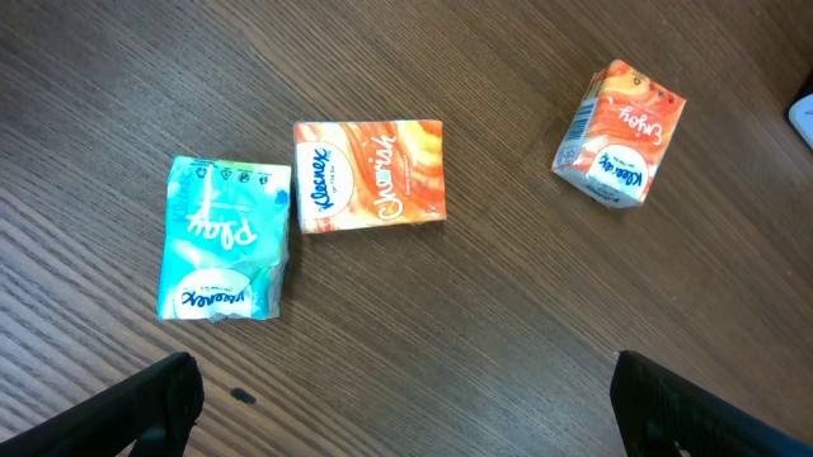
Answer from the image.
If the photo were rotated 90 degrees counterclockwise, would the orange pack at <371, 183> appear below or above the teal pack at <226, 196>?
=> Above
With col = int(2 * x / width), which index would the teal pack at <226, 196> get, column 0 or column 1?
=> Column 0
